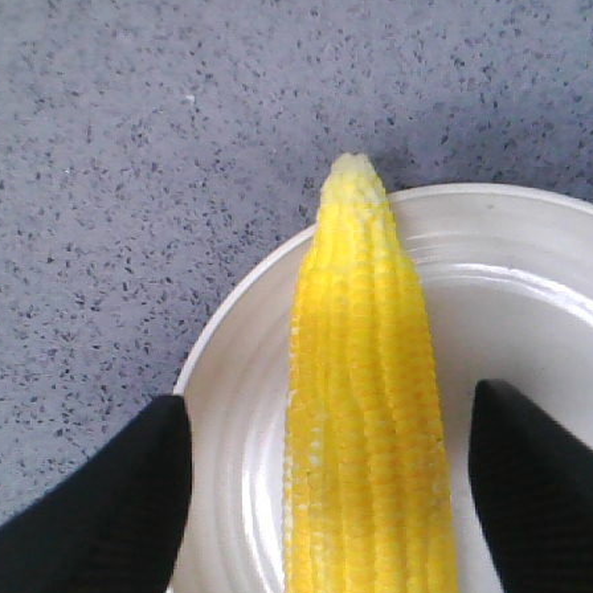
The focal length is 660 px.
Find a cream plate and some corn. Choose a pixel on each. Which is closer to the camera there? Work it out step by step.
Cream plate: pixel (559, 299), depth ≈ 21.3 cm
Corn: pixel (367, 504), depth ≈ 17.0 cm
Comparison: 17.0 < 21.3
Closer: corn
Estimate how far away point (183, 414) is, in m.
0.11
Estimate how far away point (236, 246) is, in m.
0.24
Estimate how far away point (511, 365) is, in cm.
21.7
